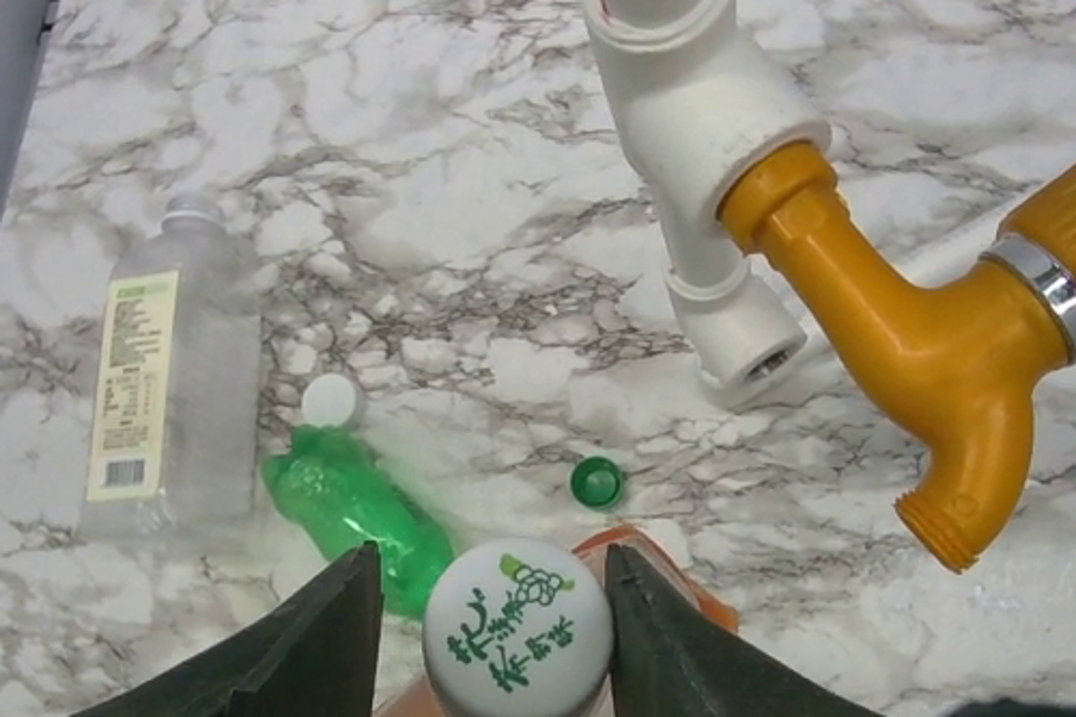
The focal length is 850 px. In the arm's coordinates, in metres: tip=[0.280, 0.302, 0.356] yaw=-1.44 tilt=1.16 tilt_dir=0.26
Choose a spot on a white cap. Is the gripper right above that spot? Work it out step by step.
White cap: at (519, 614)
Spot straight below the gripper: (490, 571)
Offset right in the image ≈ 0.011 m
Offset up in the image ≈ -0.009 m
Image right, in the arm's axes = (cos(yaw), sin(yaw)) = (cos(-1.44), sin(-1.44)) = (0.130, -0.991)
Image up, in the arm's axes = (-sin(yaw), cos(yaw)) = (0.991, 0.130)
Move = offset right × image right + offset up × image up = 0.011 × (0.130, -0.991) + (-0.009) × (0.991, 0.130) = (-0.007, -0.012) m
Goal = tip + move = (0.280, 0.302) + (-0.007, -0.012) = (0.273, 0.290) m
Distance to move = √((-0.007)² + (-0.012)²) = 0.014 m
Lined up (within 0.02 m)? 0.014 < 0.02, so yes
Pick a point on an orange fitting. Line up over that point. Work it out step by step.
Orange fitting: at (954, 358)
Spot straight below the gripper: (490, 571)
Offset right in the image ≈ 0.088 m
Offset up in the image ≈ 0.045 m
Image right, in the arm's axes = (cos(yaw), sin(yaw)) = (cos(-1.44), sin(-1.44)) = (0.130, -0.991)
Image up, in the arm's axes = (-sin(yaw), cos(yaw)) = (0.991, 0.130)
Move = offset right × image right + offset up × image up = 0.088 × (0.130, -0.991) + 0.045 × (0.991, 0.130) = (0.056, -0.081) m
Goal = tip + move = (0.280, 0.302) + (0.056, -0.081) = (0.336, 0.221) m
Distance to move = √(0.056² + (-0.081)²) = 0.098 m
Lined up before the move (within 0.02 m)? 0.098 ≥ 0.02, so no
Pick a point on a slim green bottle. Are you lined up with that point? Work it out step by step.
Slim green bottle: at (328, 485)
Spot straight below the gripper: (490, 571)
Offset right in the image ≈ -0.188 m
Offset up in the image ≈ 0.094 m
Image right, in the arm's axes = (cos(yaw), sin(yaw)) = (cos(-1.44), sin(-1.44)) = (0.130, -0.991)
Image up, in the arm's axes = (-sin(yaw), cos(yaw)) = (0.991, 0.130)
Move = offset right × image right + offset up × image up = -0.188 × (0.130, -0.991) + 0.094 × (0.991, 0.130) = (0.069, 0.199) m
Goal = tip + move = (0.280, 0.302) + (0.069, 0.199) = (0.349, 0.501) m
Distance to move = √(0.069² + 0.199²) = 0.211 m
Lined up (within 0.02 m)? 0.211 ≥ 0.02, so no
